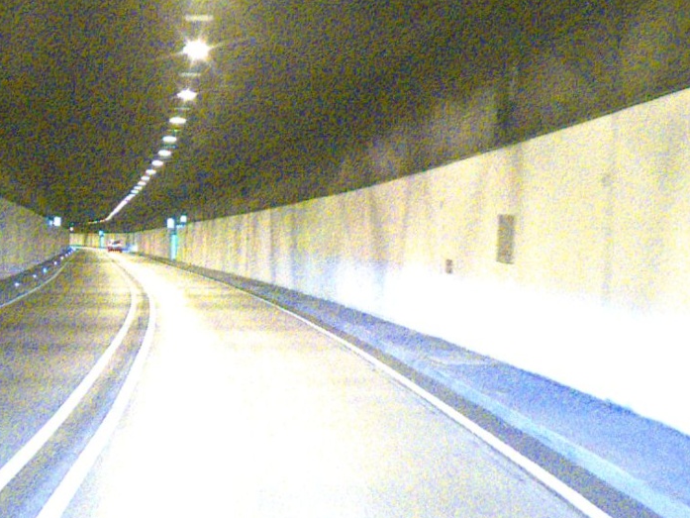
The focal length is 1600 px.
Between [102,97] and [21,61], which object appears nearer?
[21,61]

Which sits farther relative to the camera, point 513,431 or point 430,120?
point 430,120

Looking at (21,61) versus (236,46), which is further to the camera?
(21,61)

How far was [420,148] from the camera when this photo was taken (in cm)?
2830

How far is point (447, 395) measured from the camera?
55.2 feet

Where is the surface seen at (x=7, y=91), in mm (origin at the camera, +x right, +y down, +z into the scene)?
(-8128, -3839, 38289)

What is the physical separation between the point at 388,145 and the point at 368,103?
3.38 metres

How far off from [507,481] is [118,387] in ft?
24.0

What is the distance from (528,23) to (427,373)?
4.29 meters

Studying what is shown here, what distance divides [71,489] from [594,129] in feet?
25.9

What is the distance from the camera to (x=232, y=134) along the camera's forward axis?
51.5 meters

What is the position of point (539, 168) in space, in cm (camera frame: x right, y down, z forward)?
(226, -101, 1871)

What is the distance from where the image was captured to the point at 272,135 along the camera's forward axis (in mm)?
51498

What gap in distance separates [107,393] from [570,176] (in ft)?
17.4

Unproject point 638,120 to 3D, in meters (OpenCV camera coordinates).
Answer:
(2.65, -1.19, 14.50)

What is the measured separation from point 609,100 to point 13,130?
1503 inches

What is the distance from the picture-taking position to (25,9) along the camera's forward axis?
2462 cm

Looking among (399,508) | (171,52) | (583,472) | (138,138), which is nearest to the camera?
(399,508)

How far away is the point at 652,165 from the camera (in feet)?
45.9

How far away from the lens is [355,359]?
22359 mm

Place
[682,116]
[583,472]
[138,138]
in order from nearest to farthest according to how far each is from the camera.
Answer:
[583,472] < [682,116] < [138,138]

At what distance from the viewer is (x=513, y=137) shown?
2038 centimetres

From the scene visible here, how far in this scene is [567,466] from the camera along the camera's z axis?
1159 cm
